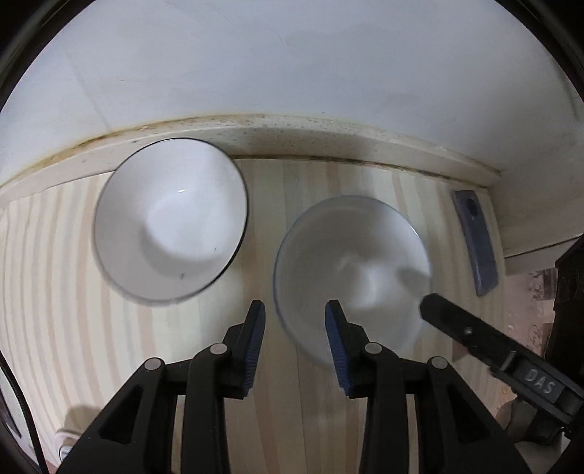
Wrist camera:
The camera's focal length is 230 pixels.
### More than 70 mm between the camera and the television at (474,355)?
television not visible

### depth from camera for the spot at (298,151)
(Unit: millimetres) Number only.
225

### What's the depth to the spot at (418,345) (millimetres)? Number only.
211

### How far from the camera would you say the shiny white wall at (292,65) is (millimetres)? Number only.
129

